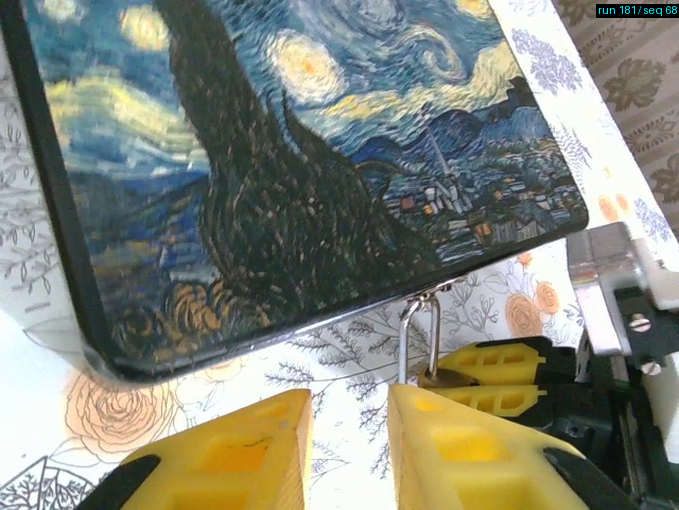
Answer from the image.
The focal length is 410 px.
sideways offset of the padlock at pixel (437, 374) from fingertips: right 48 millimeters
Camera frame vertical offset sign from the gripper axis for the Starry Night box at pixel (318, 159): up
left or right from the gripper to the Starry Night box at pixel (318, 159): left
